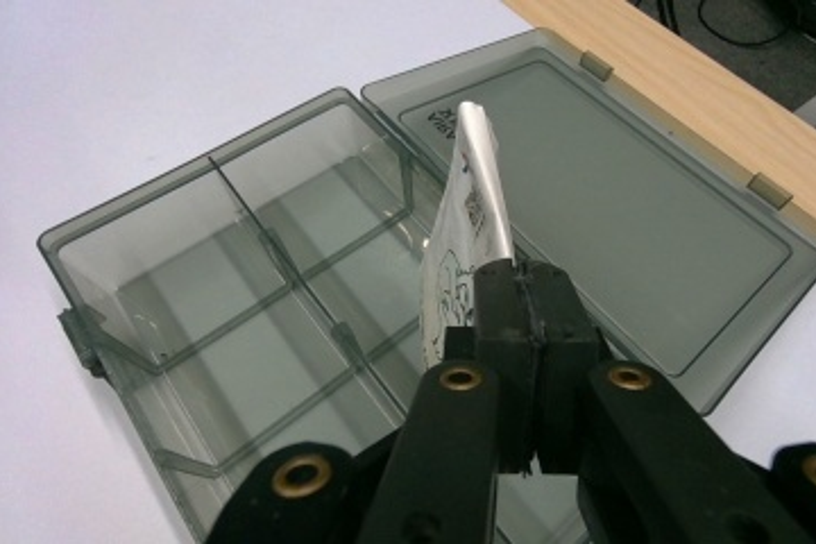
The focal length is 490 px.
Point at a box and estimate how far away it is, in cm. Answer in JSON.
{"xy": [236, 275], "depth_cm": 21.4}
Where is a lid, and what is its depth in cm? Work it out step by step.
Pixel: (690, 252)
Endpoints: (441, 61), (772, 330)
Span in the image = sqrt((772 - 441)^2 + (330 - 61)^2) = 427 px
Actual span: about 20.2 cm
Distance from the camera = focal length * actual span / span in the image = 490 * 20.2 / 427 = 23.2 cm
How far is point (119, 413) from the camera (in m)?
0.185
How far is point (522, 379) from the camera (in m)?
0.078
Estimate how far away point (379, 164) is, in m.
0.243
